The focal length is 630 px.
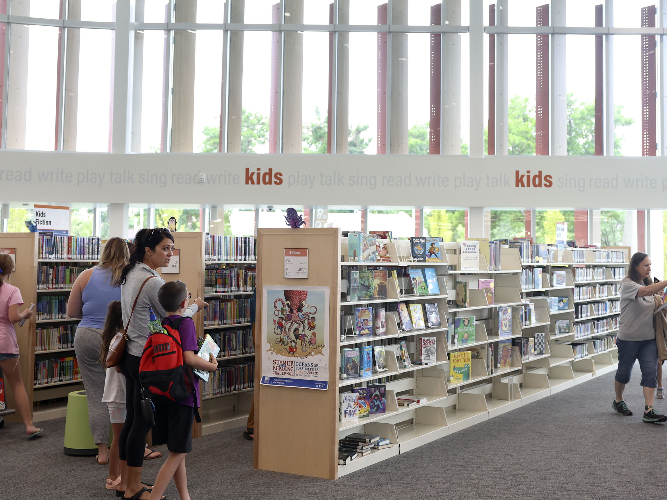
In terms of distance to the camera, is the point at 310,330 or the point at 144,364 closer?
the point at 144,364

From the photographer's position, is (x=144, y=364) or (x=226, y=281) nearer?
(x=144, y=364)

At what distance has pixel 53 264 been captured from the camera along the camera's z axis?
22.8 ft

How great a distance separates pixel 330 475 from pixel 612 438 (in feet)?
9.57

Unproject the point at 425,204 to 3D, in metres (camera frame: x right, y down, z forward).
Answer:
(1.73, -0.86, 11.83)

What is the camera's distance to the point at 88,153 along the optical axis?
38.7ft

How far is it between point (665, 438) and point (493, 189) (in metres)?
6.70

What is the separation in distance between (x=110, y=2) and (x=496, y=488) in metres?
12.1

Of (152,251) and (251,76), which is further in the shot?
(251,76)

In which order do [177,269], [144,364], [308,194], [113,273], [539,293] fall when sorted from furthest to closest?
[308,194] > [539,293] > [177,269] > [113,273] > [144,364]

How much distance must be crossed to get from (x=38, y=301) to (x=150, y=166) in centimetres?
555

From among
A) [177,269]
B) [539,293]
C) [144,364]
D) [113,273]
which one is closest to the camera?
[144,364]

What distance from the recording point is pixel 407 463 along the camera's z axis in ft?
16.7

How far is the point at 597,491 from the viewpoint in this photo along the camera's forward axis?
4.32 meters

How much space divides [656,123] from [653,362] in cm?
785

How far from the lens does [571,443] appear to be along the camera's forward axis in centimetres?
566

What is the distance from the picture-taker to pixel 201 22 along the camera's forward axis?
12835mm

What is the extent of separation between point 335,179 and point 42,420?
22.3 feet

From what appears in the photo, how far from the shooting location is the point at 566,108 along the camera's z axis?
41.7 feet

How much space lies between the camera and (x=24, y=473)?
4828 millimetres

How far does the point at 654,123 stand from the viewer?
1252cm

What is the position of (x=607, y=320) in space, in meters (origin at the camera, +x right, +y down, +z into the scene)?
(4.85, 1.25, 10.89)

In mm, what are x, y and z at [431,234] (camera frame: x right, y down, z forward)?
(1997, -306, 12715)
